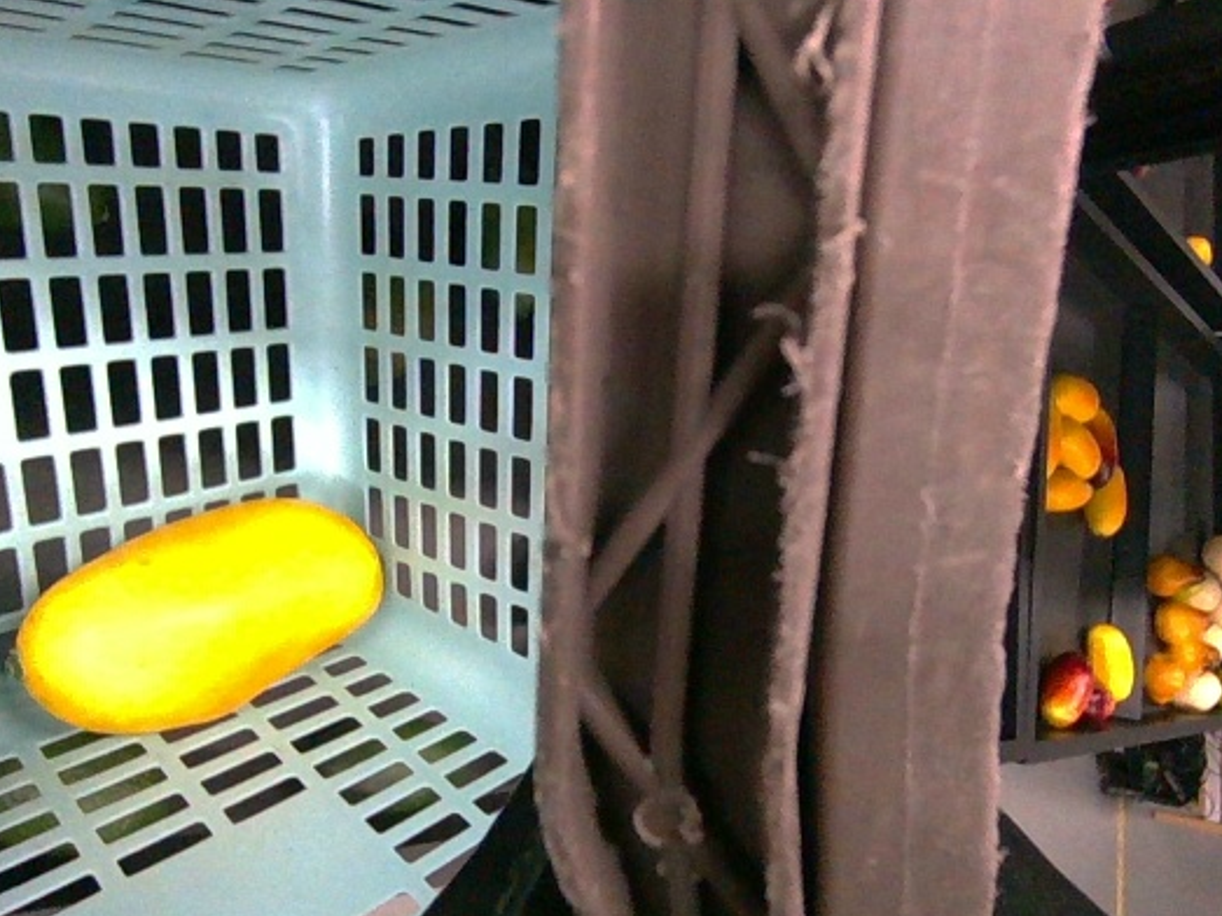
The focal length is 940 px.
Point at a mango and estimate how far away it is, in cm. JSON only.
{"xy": [199, 613], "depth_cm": 28.4}
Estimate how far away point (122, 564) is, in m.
0.282
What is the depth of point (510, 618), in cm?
31.0
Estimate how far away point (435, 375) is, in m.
0.309
